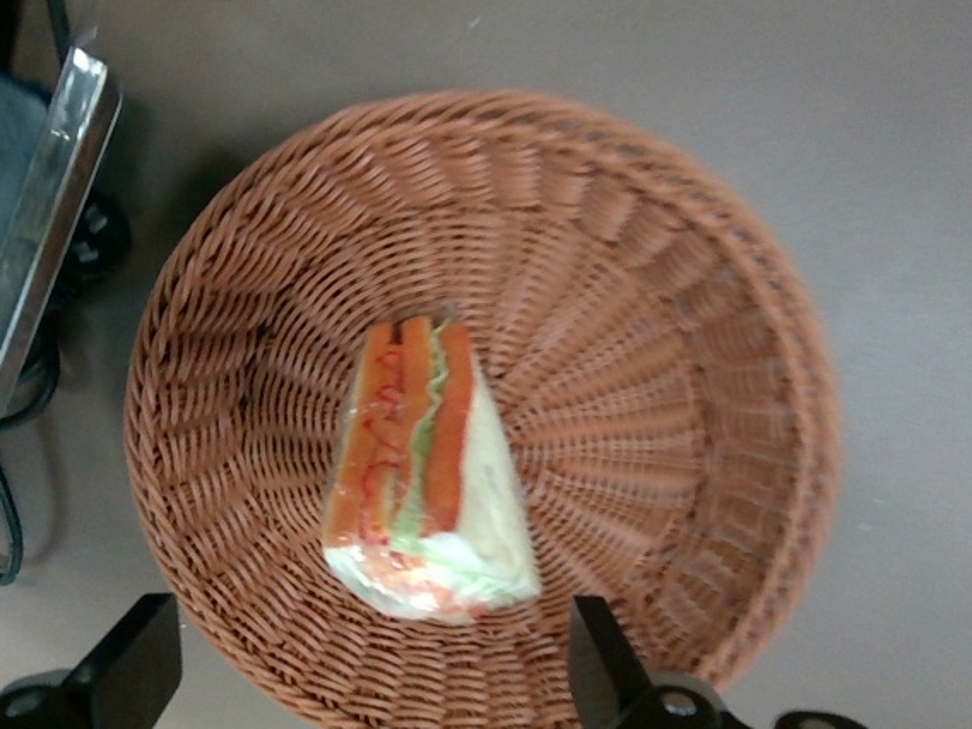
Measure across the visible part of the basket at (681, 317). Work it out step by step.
Actual size ≈ 28.9 cm
Edge pixels: (161, 567), (795, 279)
Apparent size = √((795 − 161)² + (567 − 279)²) = 696 px
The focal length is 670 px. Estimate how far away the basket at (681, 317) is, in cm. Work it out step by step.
Distance from the camera = focal length × actual size / apparent size = 670 × 28.9 / 696 = 27.8 cm
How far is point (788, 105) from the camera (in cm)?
27.5
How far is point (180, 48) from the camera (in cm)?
29.9
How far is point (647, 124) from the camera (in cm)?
28.3
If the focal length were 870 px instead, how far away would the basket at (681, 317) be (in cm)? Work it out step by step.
Distance from the camera = focal length × actual size / apparent size = 870 × 28.9 / 696 = 36.1 cm
